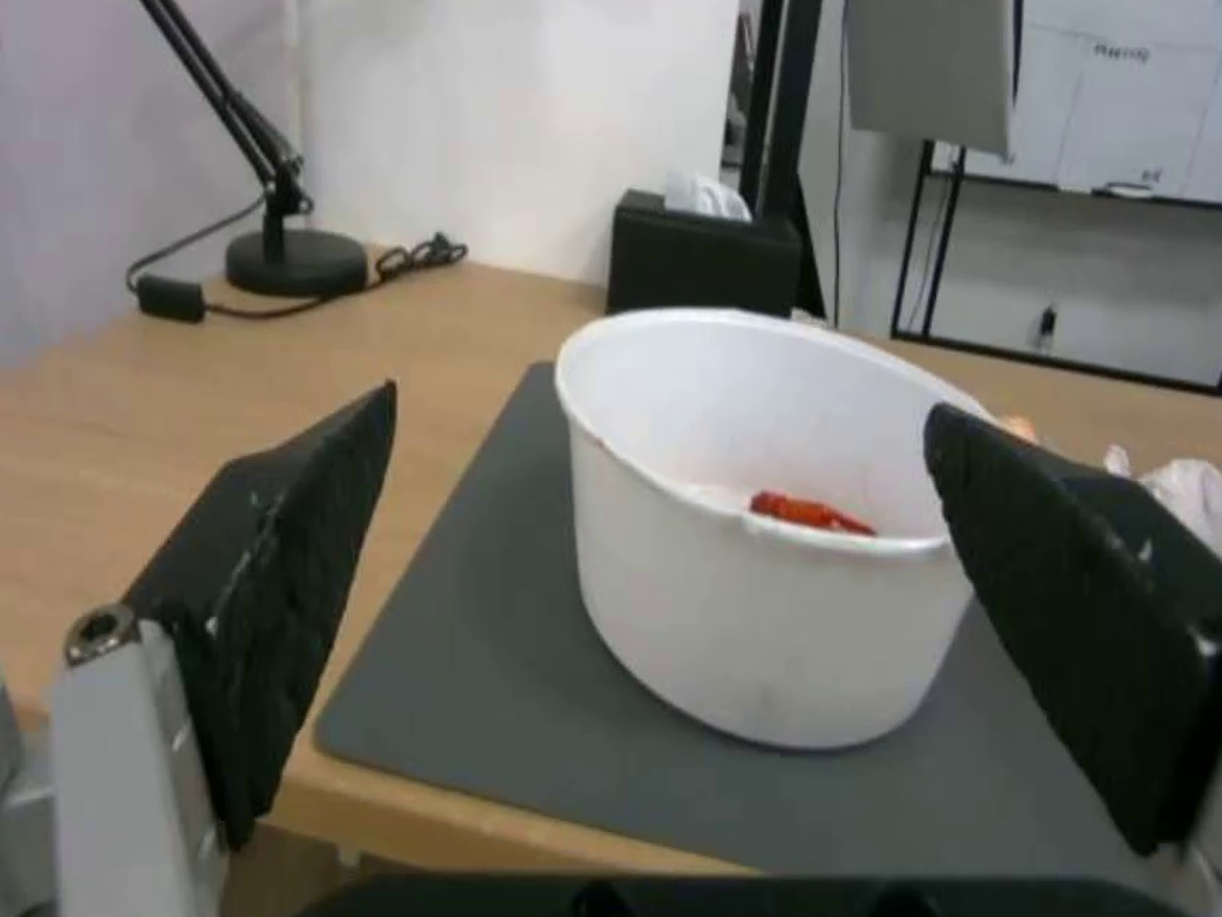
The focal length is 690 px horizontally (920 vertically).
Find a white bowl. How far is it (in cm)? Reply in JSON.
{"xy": [791, 634], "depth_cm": 27.4}
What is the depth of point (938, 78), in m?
1.72
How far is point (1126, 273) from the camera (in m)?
2.80
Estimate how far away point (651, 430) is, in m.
0.43
